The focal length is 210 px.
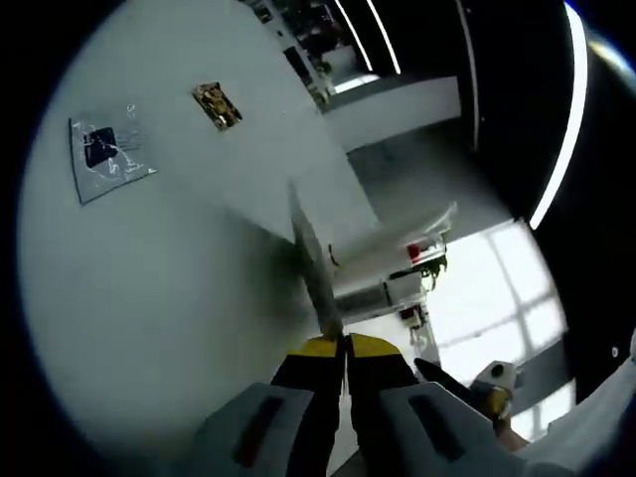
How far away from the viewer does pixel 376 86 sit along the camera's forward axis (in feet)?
7.01

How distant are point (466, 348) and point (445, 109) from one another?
9.900ft

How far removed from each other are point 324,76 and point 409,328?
5023 mm

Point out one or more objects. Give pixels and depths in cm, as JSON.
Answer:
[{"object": "small gold packet", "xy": [216, 104], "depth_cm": 15.6}]

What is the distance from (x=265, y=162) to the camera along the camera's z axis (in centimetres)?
23.4

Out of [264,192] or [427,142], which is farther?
[427,142]

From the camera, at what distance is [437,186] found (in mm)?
2630

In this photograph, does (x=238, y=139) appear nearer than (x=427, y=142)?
Yes

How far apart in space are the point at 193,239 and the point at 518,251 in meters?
2.90

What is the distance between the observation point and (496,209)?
218.4 cm

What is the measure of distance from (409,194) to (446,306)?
5.119ft

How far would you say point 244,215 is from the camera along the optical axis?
16.9 centimetres

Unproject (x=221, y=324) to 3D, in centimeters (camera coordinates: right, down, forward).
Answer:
(-7.2, 4.9, 10.8)

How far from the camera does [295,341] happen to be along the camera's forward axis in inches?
6.72

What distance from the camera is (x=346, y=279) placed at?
0.27 meters

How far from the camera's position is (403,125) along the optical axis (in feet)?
8.02

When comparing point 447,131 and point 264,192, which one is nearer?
point 264,192

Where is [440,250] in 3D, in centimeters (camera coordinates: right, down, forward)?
(13.9, 0.8, 26.2)
